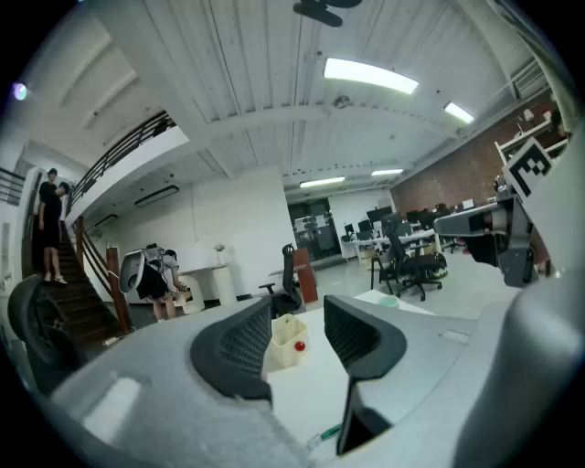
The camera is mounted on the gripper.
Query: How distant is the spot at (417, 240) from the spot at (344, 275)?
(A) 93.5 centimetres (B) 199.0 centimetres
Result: B
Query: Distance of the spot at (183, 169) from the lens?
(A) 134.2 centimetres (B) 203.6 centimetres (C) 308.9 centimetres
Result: B
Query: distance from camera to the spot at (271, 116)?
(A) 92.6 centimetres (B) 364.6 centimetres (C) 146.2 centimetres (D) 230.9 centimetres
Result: C
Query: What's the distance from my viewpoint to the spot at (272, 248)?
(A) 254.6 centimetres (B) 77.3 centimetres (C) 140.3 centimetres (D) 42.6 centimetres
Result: A
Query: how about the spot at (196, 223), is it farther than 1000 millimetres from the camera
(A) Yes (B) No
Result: A
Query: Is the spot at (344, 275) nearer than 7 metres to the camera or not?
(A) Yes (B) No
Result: A
